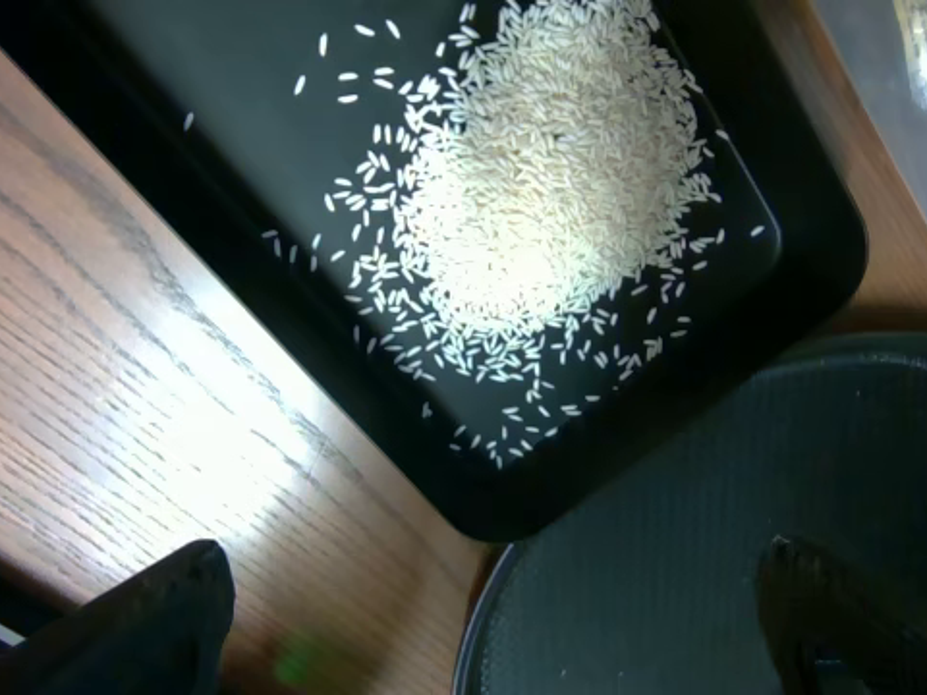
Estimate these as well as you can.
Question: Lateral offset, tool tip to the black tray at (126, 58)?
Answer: left 12.7 centimeters

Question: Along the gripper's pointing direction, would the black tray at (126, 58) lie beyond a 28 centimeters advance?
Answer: no

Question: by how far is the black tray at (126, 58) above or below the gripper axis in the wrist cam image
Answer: up 6.8 centimeters

